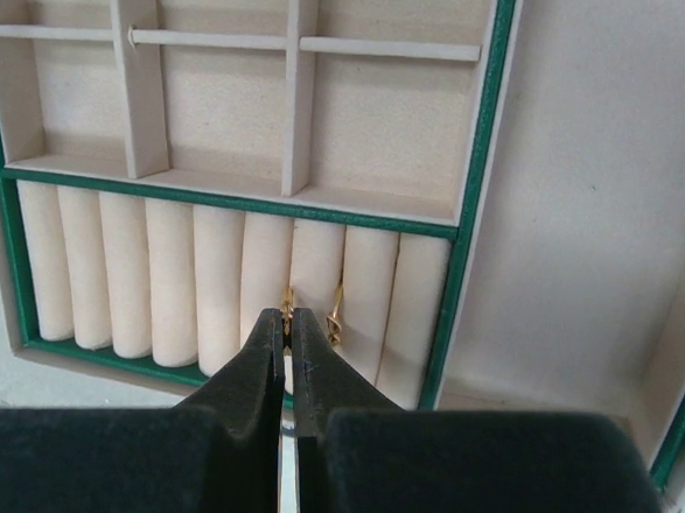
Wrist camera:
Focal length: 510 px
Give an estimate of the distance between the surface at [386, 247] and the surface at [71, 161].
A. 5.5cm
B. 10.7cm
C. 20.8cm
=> B. 10.7cm
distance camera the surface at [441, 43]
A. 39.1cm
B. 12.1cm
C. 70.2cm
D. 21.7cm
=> B. 12.1cm
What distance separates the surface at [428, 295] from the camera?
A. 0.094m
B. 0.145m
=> B. 0.145m
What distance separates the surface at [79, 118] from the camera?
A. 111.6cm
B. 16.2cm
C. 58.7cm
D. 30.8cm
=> B. 16.2cm
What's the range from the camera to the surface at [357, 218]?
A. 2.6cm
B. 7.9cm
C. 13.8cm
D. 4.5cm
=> C. 13.8cm
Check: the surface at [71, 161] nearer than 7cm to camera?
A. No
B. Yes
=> A. No
